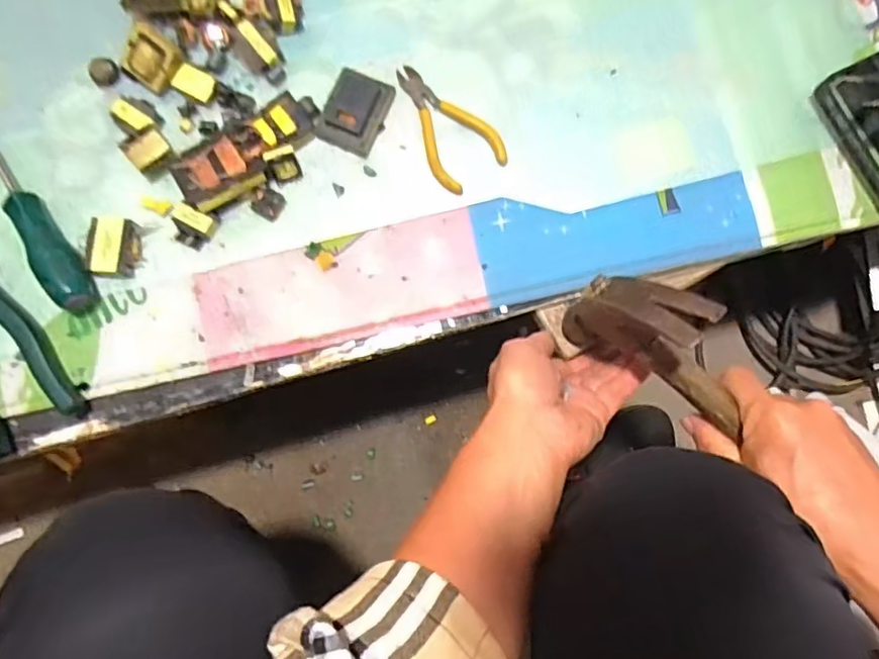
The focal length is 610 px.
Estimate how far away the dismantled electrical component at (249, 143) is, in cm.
44.8
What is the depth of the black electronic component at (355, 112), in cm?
45.4
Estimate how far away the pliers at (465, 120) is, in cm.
45.5
